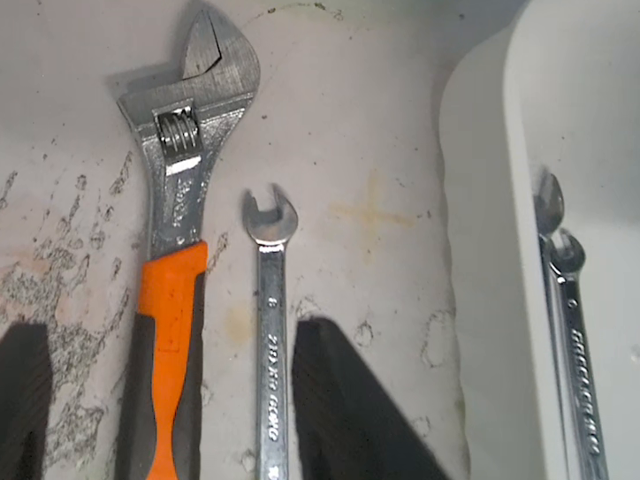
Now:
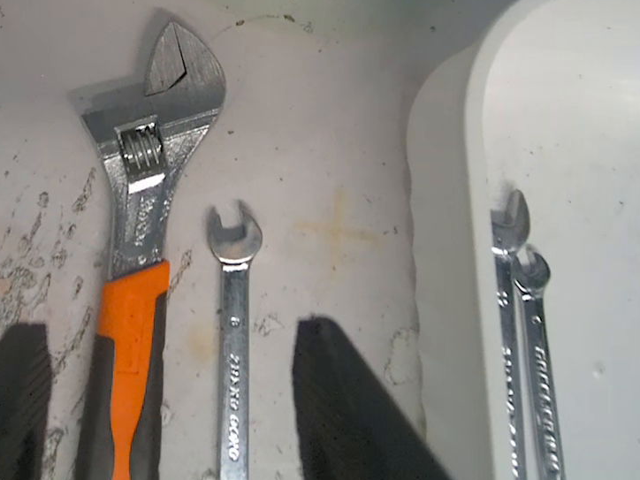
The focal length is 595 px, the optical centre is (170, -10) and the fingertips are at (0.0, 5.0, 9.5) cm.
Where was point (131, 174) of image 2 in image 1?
[168, 156]
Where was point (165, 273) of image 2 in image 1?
[203, 254]
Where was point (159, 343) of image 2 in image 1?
[198, 322]
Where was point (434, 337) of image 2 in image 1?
[472, 318]
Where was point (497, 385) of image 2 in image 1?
[544, 364]
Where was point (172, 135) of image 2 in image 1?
[208, 118]
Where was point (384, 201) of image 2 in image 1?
[418, 186]
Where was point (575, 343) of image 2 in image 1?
[611, 326]
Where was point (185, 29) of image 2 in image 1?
[218, 16]
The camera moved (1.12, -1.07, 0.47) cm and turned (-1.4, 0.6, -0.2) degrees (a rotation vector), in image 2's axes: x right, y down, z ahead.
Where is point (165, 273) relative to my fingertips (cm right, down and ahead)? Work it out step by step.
Match in image 1: (203, 254)
Lens distortion: small
With the camera's turn undone = (203, 254) rotated by (1.4, -0.6, 0.2) degrees = (196, 237)
Disparity in y = 237 − 273 = -36 px
Pixels from centre = 237 − (-10) = 247 px
Depth = (focal length × move down − pixels from centre × move ahead) ÷ disparity = (595 × (-1.07) − 247 × 0.47) ÷ (-36) = (-636.65 − 116.09) ÷ (-36) = -752.74 ÷ (-36) = 20.9 cm
Right of the camera ≈ -0.1 cm
Down from the camera ≈ 9.3 cm
Offset = (right, down, depth) − fingertips = (-0.1, 9.3, 20.9) − (0.0, 5.0, 9.5) = (-0.1, 4.3, 11.4) cm
Would the fingertips close on that exact spot? no
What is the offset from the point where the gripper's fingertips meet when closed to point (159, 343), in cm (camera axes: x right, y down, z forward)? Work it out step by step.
Match in image 1: (198, 322)
Lens distortion: small
With the camera's turn undone = (198, 322) rotated by (1.4, -0.6, 0.2) degrees = (190, 303)
Disparity in y = 303 − 343 = -40 px
Pixels from centre = 303 − (-10) = 313 px
Depth = (focal length × move down − pixels from centre × move ahead) ÷ disparity = (595 × (-1.07) − 313 × 0.47) ÷ (-40) = (-636.65 − 147.11) ÷ (-40) = -783.76 ÷ (-40) = 19.6 cm
Right of the camera ≈ -0.3 cm
Down from the camera ≈ 10.8 cm
Offset = (right, down, depth) − fingertips = (-0.3, 10.8, 19.6) − (0.0, 5.0, 9.5) = (-0.3, 5.8, 10.1) cm
Would the fingertips close on that exact spot? no
